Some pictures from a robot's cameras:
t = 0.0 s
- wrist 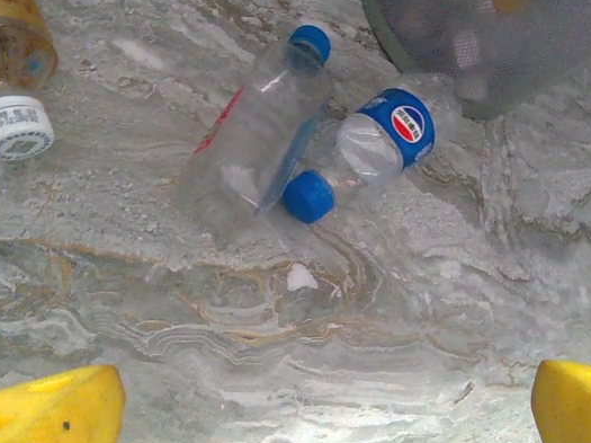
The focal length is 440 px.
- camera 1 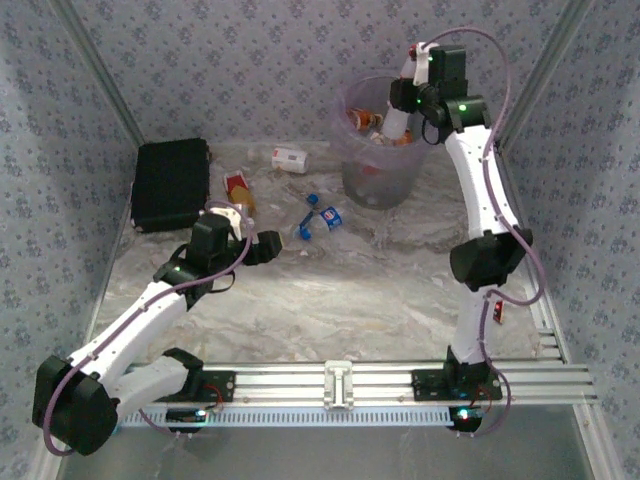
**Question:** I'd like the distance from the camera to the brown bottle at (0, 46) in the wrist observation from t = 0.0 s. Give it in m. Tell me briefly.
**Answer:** About 0.206m from the camera.

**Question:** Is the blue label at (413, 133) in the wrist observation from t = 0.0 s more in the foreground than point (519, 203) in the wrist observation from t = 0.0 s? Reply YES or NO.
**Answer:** YES.

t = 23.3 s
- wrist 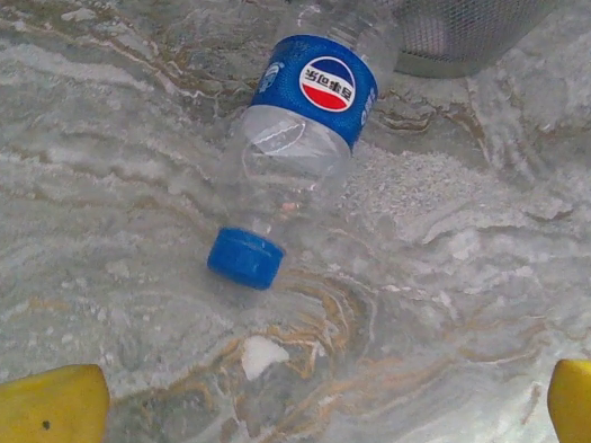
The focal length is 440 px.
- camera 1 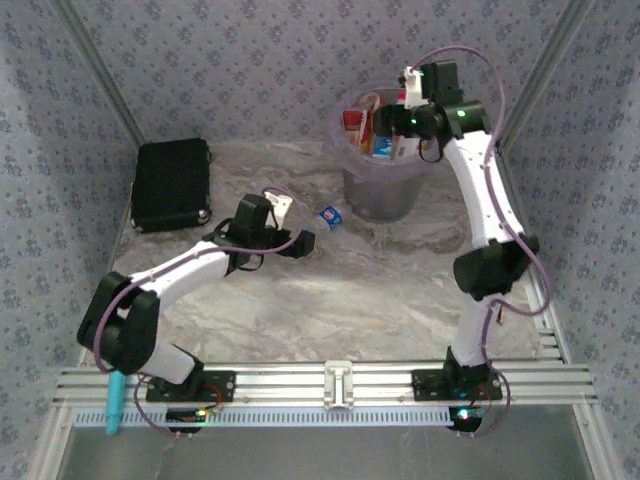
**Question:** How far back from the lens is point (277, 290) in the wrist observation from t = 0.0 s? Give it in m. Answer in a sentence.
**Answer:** I'd estimate 0.277m.

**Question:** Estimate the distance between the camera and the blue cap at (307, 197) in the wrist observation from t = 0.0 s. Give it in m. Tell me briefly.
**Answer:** About 0.271m.

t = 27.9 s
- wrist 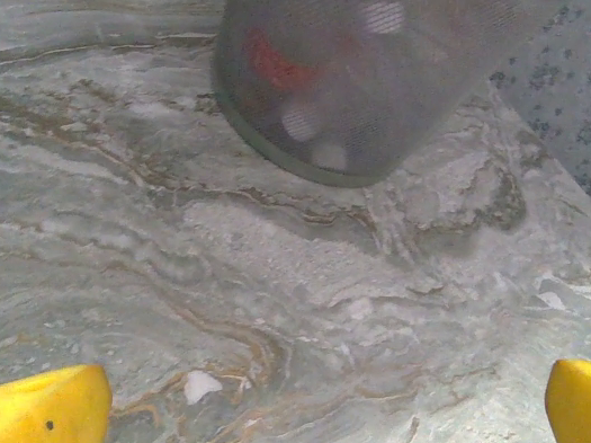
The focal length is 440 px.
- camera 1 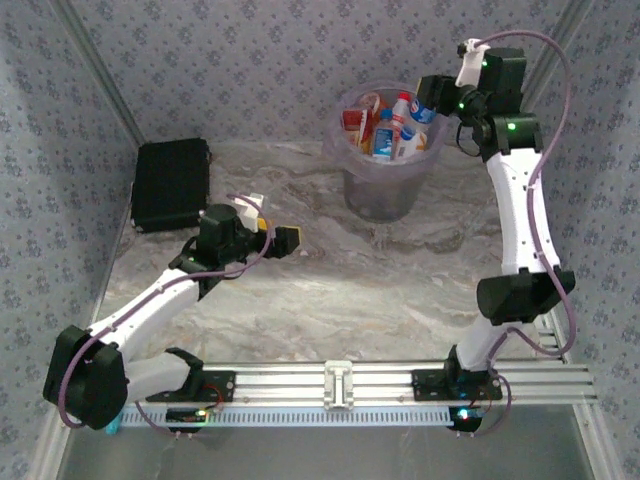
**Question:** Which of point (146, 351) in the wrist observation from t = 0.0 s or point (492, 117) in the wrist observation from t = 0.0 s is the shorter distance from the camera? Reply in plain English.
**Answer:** Point (146, 351) in the wrist observation from t = 0.0 s, it seems.

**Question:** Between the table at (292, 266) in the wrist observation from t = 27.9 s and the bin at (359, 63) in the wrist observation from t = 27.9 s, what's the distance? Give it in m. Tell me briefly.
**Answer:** Close to 0.157m.

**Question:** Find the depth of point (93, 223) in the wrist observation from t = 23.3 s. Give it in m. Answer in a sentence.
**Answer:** It's about 0.208m away.

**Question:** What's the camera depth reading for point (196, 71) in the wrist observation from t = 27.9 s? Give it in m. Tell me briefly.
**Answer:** Approximately 0.408m.

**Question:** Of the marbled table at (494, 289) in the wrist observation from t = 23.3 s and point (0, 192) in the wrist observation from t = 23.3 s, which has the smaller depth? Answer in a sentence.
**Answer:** I'd say point (0, 192) in the wrist observation from t = 23.3 s.

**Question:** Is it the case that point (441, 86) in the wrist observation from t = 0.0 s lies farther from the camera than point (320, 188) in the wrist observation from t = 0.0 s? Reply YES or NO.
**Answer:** YES.

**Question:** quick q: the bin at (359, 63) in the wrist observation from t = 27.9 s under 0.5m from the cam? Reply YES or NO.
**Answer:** YES.

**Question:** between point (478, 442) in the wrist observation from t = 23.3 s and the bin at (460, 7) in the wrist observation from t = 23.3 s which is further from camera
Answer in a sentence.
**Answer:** The more distant is the bin at (460, 7) in the wrist observation from t = 23.3 s.

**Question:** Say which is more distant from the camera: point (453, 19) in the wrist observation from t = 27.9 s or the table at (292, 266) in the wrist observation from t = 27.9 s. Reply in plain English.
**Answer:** Probably the table at (292, 266) in the wrist observation from t = 27.9 s.

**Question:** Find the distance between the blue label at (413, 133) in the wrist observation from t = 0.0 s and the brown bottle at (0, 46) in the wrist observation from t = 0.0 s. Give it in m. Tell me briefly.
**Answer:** Somewhere around 0.232m.

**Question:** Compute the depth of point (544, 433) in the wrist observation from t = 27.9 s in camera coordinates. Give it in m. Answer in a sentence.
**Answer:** The camera is 0.343m from point (544, 433) in the wrist observation from t = 27.9 s.

